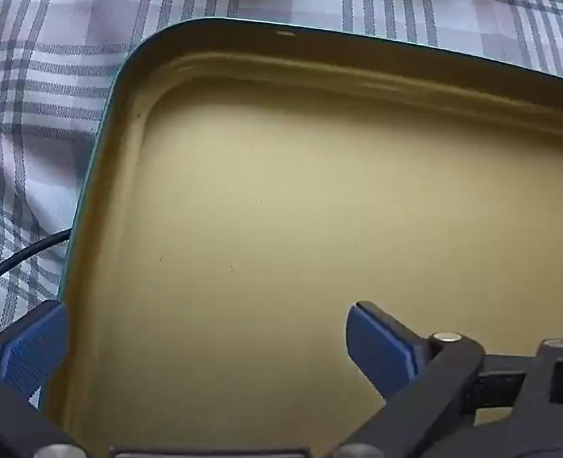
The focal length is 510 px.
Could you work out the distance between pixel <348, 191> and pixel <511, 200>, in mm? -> 77
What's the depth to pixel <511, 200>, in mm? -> 211
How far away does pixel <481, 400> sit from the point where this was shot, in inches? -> 3.6
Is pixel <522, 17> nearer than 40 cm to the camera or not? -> yep
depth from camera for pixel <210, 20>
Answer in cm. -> 19.2
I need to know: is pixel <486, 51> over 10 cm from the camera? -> yep
